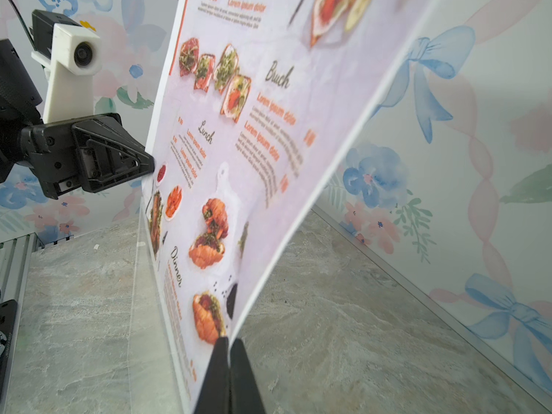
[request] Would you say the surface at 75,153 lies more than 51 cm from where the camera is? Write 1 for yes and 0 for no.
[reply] 0
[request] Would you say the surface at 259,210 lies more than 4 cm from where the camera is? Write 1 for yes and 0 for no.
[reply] 1
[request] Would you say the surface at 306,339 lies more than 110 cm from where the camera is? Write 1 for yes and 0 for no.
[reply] 0
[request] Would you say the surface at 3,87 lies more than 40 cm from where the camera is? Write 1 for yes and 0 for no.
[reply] 0
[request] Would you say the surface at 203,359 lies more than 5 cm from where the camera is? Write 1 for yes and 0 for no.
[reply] 1
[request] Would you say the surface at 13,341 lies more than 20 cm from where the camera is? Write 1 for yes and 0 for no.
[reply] 1
